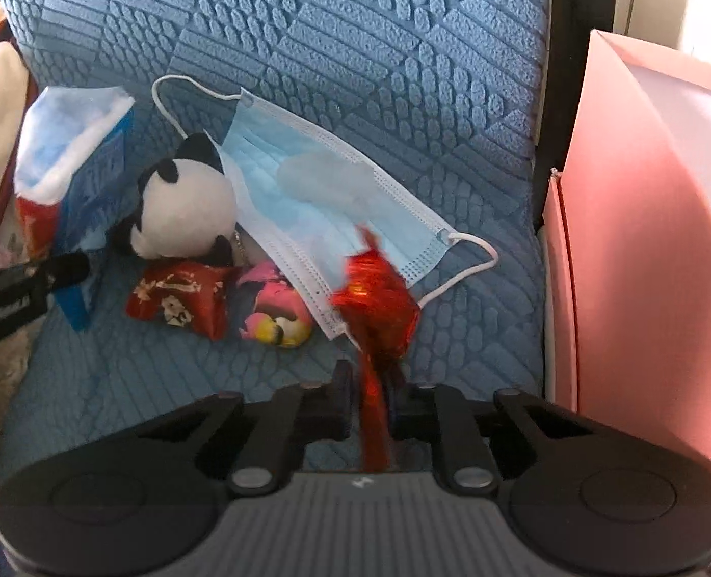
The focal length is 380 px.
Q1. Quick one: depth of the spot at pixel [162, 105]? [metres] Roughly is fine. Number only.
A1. 0.22

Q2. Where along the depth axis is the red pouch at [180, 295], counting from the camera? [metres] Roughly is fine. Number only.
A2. 0.19

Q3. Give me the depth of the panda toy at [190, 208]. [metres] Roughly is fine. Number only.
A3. 0.18

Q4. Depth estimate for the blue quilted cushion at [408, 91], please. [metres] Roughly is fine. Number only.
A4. 0.18

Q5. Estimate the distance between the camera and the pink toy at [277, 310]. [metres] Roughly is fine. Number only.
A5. 0.18

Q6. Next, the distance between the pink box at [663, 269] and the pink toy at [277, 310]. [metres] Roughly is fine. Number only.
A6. 0.16

